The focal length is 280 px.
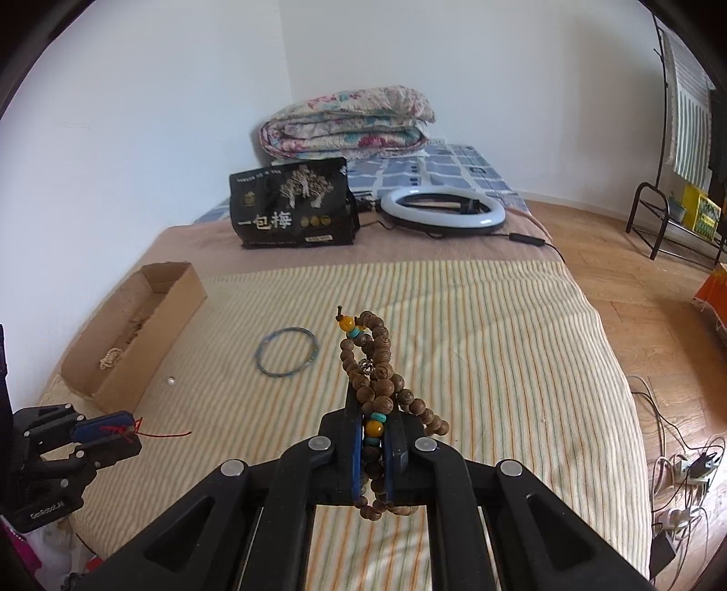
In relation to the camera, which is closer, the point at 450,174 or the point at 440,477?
the point at 440,477

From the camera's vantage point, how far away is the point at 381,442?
90 mm

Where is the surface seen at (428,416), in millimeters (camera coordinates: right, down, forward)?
(25, 40, 104)

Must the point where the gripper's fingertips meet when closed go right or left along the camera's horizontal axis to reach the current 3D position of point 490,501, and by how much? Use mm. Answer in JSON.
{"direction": "right", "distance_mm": 35}

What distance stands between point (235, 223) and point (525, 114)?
1597mm

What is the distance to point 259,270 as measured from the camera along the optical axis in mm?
440

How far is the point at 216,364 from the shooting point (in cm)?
29.5

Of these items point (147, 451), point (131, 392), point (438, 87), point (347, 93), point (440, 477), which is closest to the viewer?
point (440, 477)

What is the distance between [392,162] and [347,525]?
1101 mm

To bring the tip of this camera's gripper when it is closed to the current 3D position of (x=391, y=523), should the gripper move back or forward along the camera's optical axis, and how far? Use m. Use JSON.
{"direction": "forward", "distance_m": 0.036}

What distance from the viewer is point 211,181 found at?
83.0cm

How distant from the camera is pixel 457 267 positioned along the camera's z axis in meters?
0.377

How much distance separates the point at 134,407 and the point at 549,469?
0.454 meters

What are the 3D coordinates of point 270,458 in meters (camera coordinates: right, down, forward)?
(-0.083, 0.124, 0.212)

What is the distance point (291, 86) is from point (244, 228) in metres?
1.390

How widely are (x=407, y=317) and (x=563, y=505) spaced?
10.85 inches

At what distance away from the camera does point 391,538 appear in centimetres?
15.6

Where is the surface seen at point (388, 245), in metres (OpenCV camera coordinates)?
(0.038, -0.116, 0.450)

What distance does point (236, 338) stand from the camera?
32.3cm

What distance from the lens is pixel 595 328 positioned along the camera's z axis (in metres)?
0.270

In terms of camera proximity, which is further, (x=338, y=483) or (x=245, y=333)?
(x=245, y=333)

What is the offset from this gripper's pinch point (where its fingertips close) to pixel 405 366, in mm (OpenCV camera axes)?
(38, 13, 140)

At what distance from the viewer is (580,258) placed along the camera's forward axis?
0.944m

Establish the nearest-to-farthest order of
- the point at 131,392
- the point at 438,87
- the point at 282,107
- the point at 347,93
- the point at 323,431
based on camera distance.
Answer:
the point at 323,431, the point at 131,392, the point at 347,93, the point at 438,87, the point at 282,107

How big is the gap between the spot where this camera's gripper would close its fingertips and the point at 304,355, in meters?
0.175

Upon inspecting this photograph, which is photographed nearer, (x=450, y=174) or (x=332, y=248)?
(x=332, y=248)

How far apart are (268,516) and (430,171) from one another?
3.203ft
